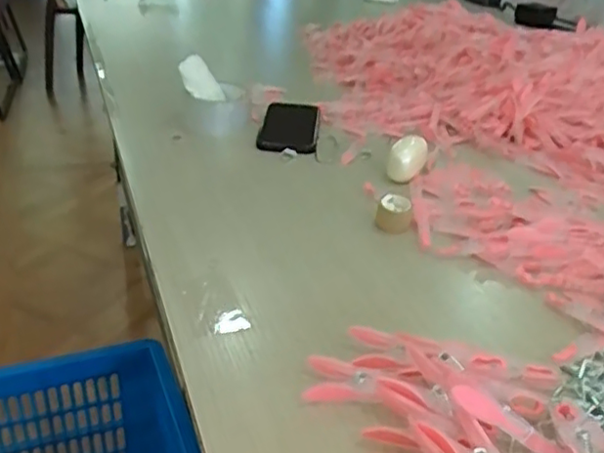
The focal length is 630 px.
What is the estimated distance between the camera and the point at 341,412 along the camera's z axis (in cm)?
39.8

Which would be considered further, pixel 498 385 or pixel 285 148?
pixel 285 148

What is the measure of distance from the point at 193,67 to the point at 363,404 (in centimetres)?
51.8

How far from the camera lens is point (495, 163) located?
2.598 ft

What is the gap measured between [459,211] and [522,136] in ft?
0.86

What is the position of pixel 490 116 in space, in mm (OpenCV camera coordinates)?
(254, -149, 856)

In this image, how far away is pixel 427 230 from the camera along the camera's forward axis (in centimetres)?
59.7

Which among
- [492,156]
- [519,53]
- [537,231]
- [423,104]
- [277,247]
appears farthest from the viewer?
[519,53]

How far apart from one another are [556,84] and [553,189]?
0.24 metres

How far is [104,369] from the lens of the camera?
864mm

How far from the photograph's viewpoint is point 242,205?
72.7 cm

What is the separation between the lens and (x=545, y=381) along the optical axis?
430mm

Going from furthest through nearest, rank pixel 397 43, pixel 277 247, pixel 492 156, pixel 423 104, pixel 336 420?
pixel 397 43 > pixel 423 104 > pixel 492 156 > pixel 277 247 > pixel 336 420

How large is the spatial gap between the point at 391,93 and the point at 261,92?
210 millimetres

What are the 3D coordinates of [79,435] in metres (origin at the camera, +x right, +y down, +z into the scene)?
(-0.320, 0.302, 0.913)

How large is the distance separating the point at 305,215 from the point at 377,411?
14.28 inches

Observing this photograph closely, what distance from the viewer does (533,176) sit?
2.504 ft

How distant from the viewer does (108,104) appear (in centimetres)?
77.9

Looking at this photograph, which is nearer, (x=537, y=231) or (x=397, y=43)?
(x=537, y=231)

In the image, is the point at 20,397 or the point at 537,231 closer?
the point at 537,231

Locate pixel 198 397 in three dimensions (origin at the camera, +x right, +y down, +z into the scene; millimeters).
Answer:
(-67, 112, 412)

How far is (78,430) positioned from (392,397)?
66.2 centimetres

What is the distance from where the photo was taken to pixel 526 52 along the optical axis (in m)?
1.00
